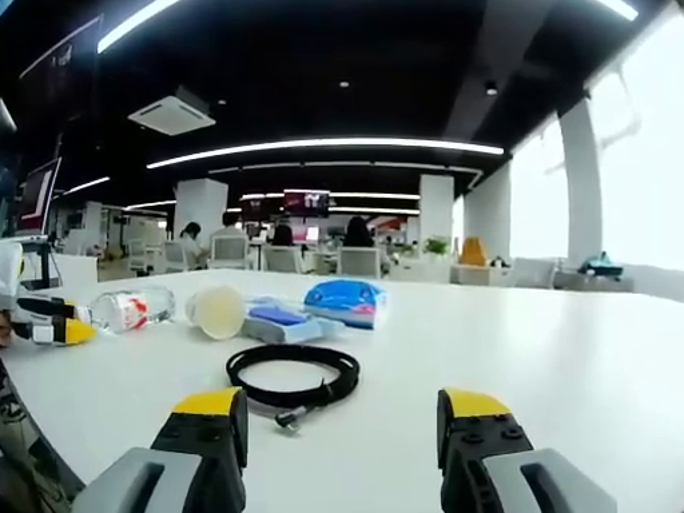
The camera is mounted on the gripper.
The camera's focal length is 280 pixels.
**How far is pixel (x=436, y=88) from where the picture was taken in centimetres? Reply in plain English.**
The camera is separated from pixel (x=436, y=88) by 282 cm.

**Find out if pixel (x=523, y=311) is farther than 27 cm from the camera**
Yes

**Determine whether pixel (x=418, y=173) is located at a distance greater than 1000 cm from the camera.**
No

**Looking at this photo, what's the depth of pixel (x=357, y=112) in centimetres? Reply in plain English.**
The distance between the camera and pixel (x=357, y=112) comes out to 356 cm.

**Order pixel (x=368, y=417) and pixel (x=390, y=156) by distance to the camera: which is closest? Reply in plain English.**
Between pixel (x=368, y=417) and pixel (x=390, y=156), the one more in the foreground is pixel (x=368, y=417).

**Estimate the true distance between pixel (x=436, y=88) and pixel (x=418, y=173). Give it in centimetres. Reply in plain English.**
Pixel (x=418, y=173) lies at a distance from pixel (x=436, y=88) of about 227 cm.

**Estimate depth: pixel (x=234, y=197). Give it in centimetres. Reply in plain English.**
From the viewpoint of this photo, pixel (x=234, y=197) is 531 cm away.

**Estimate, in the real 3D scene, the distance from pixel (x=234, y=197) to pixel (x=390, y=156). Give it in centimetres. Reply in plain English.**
Pixel (x=390, y=156) lies at a distance from pixel (x=234, y=197) of about 309 cm.

